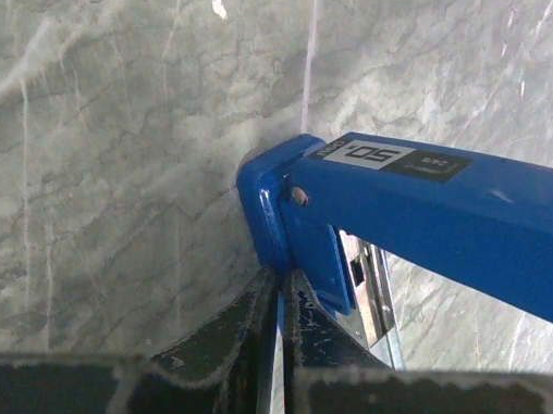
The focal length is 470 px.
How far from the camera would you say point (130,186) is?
roughly 12.0 cm
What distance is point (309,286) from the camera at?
roughly 12.2 cm
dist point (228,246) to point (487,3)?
roughly 16.2 cm
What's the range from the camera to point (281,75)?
roughly 14.3 cm
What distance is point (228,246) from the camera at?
roughly 14.3 cm
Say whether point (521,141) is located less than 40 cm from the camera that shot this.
yep
